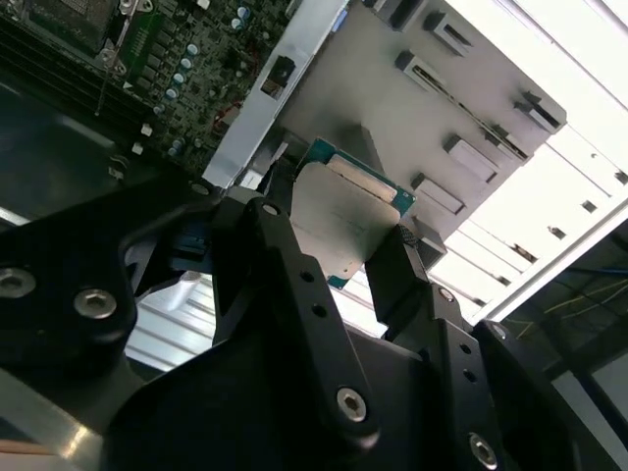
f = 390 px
Operator: The cpu near (340, 220) vs the spot at pixel (125, 234): how much deeper into the scene is the first?
Robot: 7 centimeters
Operator: hey which is further back, the spot at pixel (380, 310) or the spot at pixel (613, 361)
Robot: the spot at pixel (613, 361)
Operator: The spot at pixel (349, 239) farther than the spot at pixel (189, 195) by?
Robot: 5 centimeters
Operator: Any idea how far the spot at pixel (493, 122) is from the cpu near (340, 220)?
Robot: 28 centimeters
Operator: I want to know how far the spot at pixel (380, 310) is from the spot at pixel (125, 234).
Robot: 9 centimeters
Operator: How far does the spot at pixel (407, 293) lie from the point of view of this shot?
Robot: 13 centimeters
Operator: How far from the camera would you say the spot at pixel (493, 122) is?
Robot: 36 centimeters
